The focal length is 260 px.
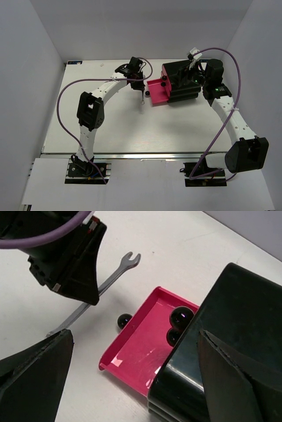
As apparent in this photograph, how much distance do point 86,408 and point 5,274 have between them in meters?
0.329

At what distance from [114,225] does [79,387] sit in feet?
1.175

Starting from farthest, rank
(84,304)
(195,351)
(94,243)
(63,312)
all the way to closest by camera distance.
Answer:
(63,312), (84,304), (94,243), (195,351)

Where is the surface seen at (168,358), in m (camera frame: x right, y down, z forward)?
(0.027, 0.041, 0.260)

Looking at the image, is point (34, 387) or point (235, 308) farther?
point (235, 308)

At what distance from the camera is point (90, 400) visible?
0.419 meters

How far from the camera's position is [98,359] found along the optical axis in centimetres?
44.9

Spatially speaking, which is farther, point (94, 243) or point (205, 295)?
point (205, 295)

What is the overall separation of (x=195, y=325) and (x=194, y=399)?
74 millimetres

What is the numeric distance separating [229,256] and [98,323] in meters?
0.299

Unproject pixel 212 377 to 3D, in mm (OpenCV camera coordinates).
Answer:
(33, 28, 120)

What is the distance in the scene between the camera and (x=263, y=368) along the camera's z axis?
93mm

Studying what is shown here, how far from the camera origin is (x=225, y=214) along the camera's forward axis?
55.0cm

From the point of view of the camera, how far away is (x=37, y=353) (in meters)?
0.106

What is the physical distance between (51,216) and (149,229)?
34.0cm

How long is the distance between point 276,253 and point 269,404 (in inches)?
21.22

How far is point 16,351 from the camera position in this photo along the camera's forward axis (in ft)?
1.517

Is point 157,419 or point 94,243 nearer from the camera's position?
point 94,243

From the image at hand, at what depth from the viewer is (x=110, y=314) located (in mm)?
487

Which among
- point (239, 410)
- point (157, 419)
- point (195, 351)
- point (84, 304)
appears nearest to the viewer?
point (239, 410)

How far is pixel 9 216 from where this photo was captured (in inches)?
9.44

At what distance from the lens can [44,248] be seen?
0.279 m

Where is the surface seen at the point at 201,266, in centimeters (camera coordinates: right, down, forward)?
(12.4, -10.2, 52.6)
